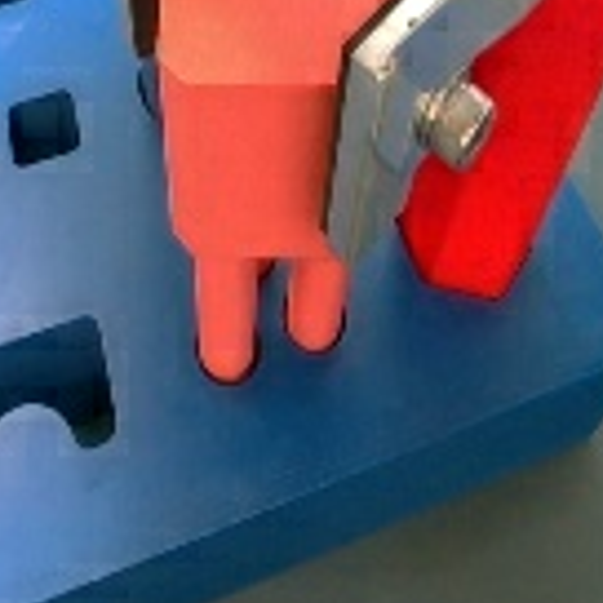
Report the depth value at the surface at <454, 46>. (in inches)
4.2 inches
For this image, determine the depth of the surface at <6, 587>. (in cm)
16.7 centimeters
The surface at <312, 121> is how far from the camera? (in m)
0.126 meters
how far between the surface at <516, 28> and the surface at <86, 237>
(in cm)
13.1 centimeters
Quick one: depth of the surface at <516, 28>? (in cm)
15.5 centimeters
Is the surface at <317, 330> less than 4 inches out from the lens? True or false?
false
